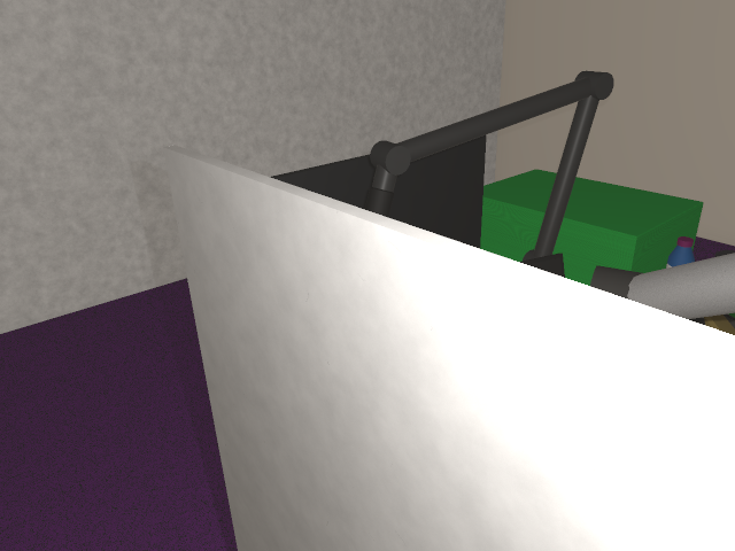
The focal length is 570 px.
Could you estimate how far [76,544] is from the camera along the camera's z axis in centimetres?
188.0

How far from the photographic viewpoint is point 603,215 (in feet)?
7.499

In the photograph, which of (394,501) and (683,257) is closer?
(394,501)

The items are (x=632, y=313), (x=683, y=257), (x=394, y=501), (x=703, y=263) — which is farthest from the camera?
(x=683, y=257)

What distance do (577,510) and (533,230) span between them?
2.071 metres

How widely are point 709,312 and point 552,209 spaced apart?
29.25 inches

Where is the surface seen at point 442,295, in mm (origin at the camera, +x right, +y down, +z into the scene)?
(64, 17, 483)

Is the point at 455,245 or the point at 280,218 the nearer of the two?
the point at 455,245

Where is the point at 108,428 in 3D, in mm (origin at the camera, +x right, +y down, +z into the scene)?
(-1105, 654, 2412)

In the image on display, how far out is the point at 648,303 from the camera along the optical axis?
31.24 inches

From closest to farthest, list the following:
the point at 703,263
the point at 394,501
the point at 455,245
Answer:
the point at 455,245 < the point at 394,501 < the point at 703,263

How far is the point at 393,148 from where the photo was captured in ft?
3.837

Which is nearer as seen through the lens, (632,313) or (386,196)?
(632,313)

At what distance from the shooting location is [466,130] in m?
1.242

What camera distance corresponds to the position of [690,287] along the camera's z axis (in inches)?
29.08

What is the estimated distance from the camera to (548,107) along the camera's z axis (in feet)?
4.307

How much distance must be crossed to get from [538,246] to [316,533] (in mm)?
942

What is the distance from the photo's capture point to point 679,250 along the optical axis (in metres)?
1.199

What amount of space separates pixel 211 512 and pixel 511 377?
1.832 meters

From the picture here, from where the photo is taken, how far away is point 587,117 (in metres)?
1.374

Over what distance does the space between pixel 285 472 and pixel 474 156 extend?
1.099 meters

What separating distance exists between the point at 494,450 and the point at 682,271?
0.440 meters

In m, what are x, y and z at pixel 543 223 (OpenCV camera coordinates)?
(0.459, -0.136, 1.472)
